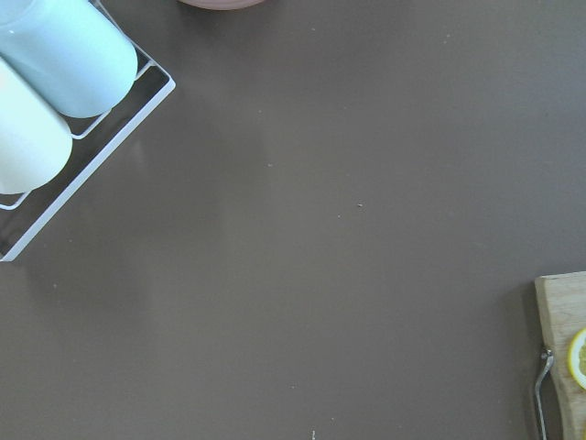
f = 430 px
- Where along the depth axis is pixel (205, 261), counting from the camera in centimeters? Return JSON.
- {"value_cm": 38.7}
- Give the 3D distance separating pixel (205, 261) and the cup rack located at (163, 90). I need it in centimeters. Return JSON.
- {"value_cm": 16.6}
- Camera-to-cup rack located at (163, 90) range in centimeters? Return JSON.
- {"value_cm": 40.0}
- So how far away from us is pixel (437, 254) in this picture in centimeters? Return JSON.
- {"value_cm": 38.1}
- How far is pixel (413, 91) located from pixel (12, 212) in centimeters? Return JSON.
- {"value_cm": 38.8}
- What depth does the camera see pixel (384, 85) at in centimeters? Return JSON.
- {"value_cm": 39.6}
